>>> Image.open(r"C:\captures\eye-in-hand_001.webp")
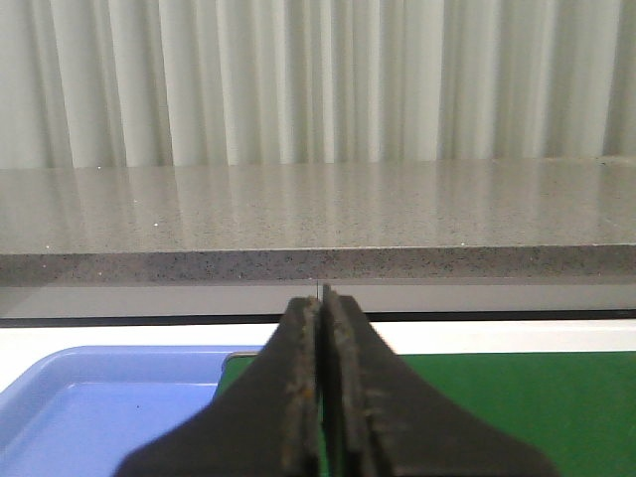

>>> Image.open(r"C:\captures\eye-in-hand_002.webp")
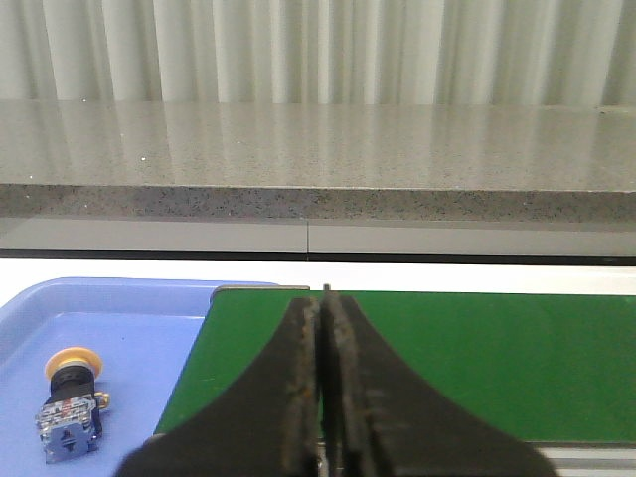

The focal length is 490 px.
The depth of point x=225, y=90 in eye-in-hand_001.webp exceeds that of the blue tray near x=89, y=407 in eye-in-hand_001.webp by 608mm.
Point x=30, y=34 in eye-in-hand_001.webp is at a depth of 1065mm.
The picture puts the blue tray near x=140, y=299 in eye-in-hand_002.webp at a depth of 481mm.
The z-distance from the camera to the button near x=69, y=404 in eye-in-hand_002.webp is 329mm.
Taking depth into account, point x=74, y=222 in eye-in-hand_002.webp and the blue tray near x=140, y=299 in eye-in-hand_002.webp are 178mm apart.
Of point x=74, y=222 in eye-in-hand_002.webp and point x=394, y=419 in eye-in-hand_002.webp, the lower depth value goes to point x=394, y=419 in eye-in-hand_002.webp.
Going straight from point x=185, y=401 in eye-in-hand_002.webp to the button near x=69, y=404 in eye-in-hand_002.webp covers 100mm.
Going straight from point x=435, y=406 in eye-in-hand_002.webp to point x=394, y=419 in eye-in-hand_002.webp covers 8mm.
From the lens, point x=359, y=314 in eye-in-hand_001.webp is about 110mm away.
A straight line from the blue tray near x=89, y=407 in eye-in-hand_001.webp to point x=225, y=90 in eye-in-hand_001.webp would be 755mm long.
